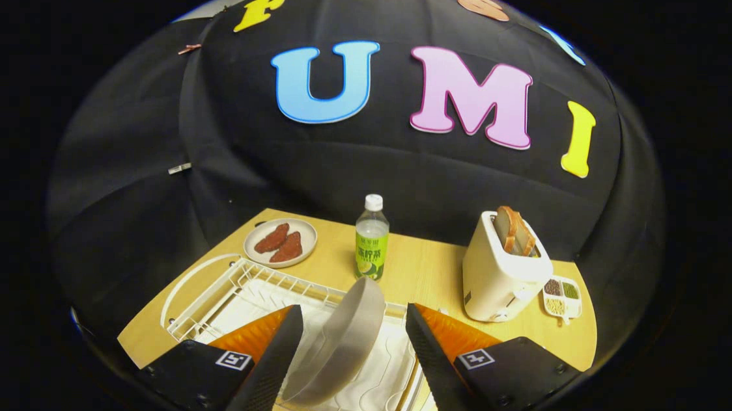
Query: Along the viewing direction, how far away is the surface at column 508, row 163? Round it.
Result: 48cm.
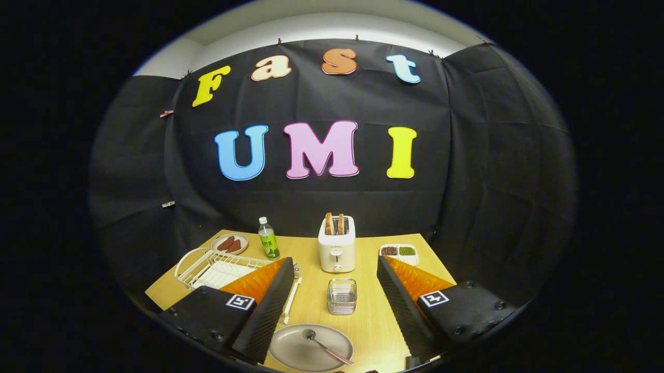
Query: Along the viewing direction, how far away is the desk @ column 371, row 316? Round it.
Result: 33cm.
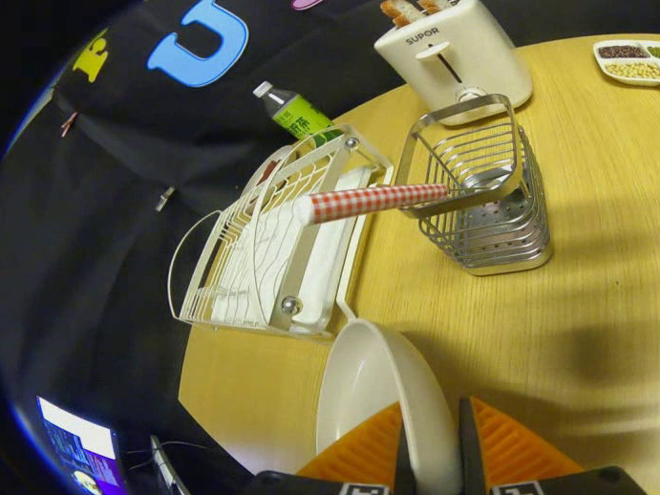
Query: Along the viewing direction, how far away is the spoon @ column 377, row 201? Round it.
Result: 14cm.
